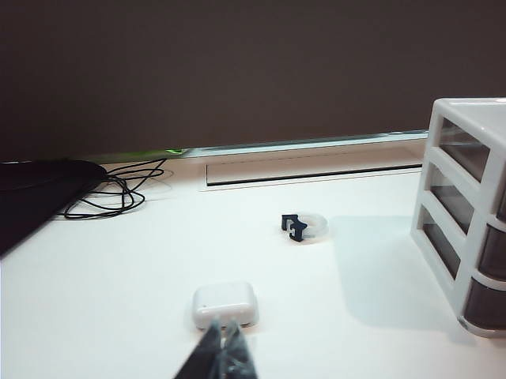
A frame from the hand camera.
Q: Length of the small white rounded case at pixel (226, 305), in millimetres? No need to be exact. Reply in plain English.
A: The longest measurement of the small white rounded case at pixel (226, 305) is around 56 mm.
Q: Estimate the camera's range to the dark partition at pixel (237, 72). In millimetres, please. No need to be exact. Reply in plain English.
A: The scene depth at the dark partition at pixel (237, 72) is 616 mm.
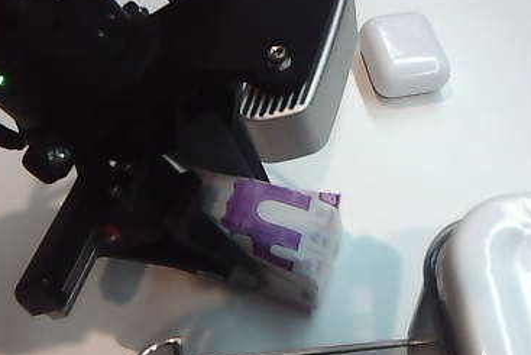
Q: Estimate the camera's range to the small white rounded case at pixel (405, 52). In millimetres, please. No need to be exact. Reply in plain English.
A: The scene depth at the small white rounded case at pixel (405, 52) is 369 mm.
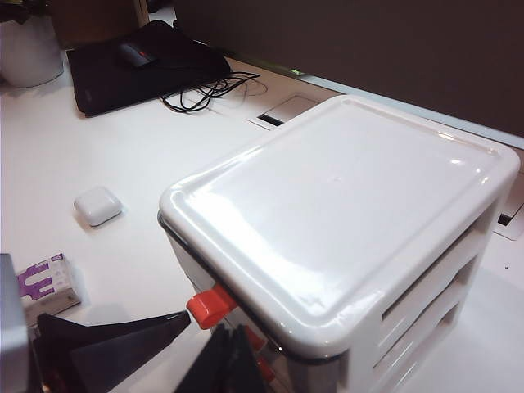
Q: Estimate the camera's range to the small white rounded case at pixel (97, 205). In millimetres, please. No need to be exact. Reply in plain English.
A: The scene depth at the small white rounded case at pixel (97, 205) is 437 mm.
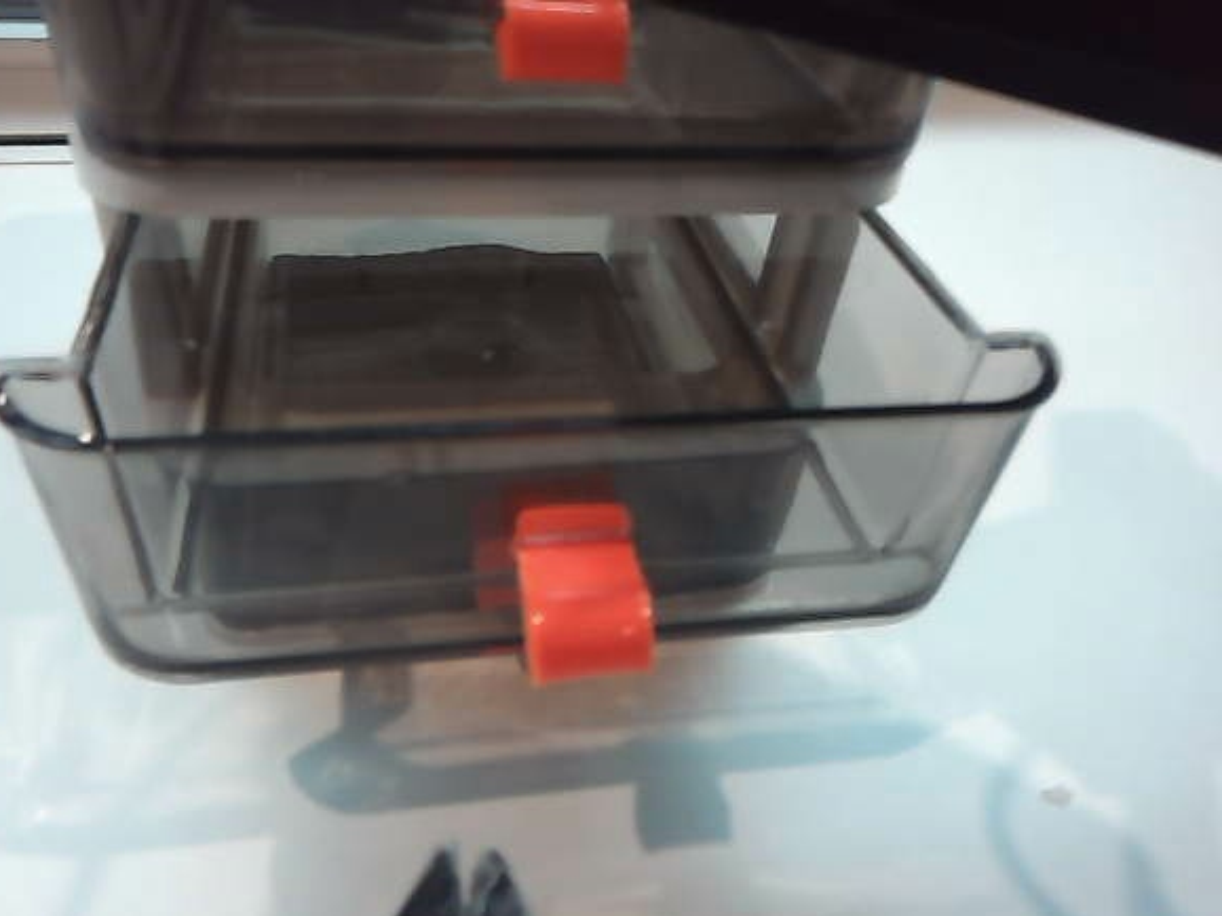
Q: Estimate the camera's range to the white table at pixel (1096, 634). In millimetres, please. No need to be exact. Reply in plain English.
A: The scene depth at the white table at pixel (1096, 634) is 239 mm.
